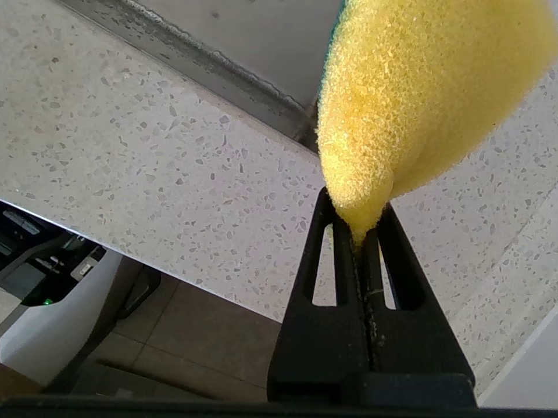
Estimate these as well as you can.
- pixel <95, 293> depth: 0.938m
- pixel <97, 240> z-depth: 0.221m
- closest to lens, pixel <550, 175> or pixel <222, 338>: pixel <550, 175>
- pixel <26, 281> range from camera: 1.031m
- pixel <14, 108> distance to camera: 0.196m
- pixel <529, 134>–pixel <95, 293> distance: 0.964m
